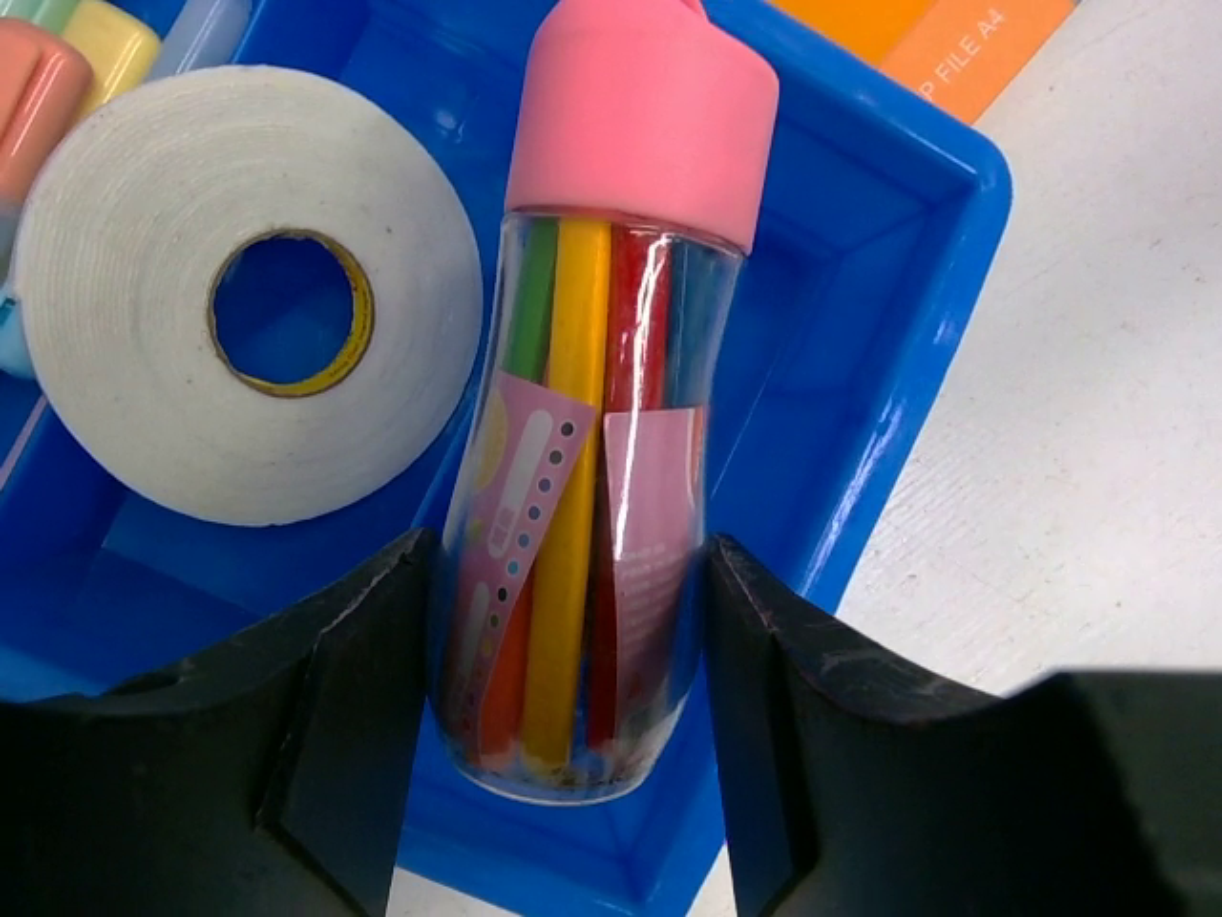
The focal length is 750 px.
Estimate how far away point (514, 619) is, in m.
0.118
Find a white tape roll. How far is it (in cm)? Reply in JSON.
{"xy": [134, 287], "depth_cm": 15.9}
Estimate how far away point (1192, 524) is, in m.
0.273
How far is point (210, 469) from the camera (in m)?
0.178
